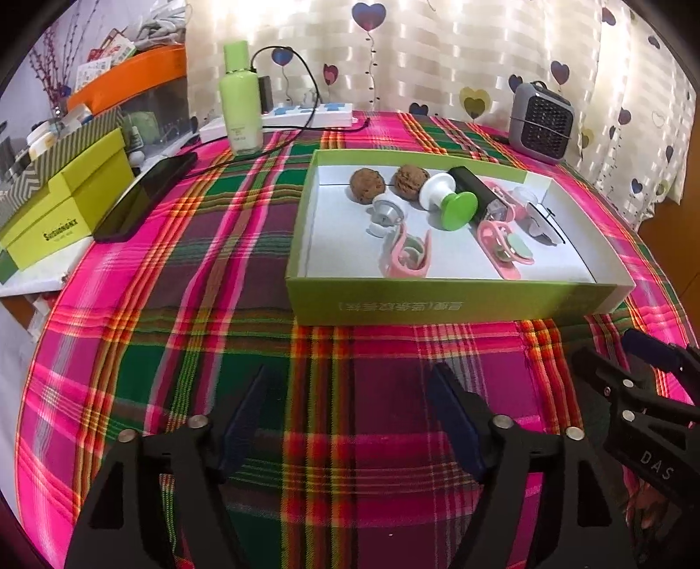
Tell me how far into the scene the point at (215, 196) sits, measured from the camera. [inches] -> 8.8 inches.
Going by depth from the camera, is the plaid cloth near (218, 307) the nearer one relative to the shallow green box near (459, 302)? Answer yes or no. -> No.
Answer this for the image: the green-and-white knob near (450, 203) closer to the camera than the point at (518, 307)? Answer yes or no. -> No.
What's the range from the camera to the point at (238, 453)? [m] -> 0.070 meters.
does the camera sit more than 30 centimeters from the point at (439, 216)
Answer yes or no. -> No.
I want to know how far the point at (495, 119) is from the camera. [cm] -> 43.1 centimeters.
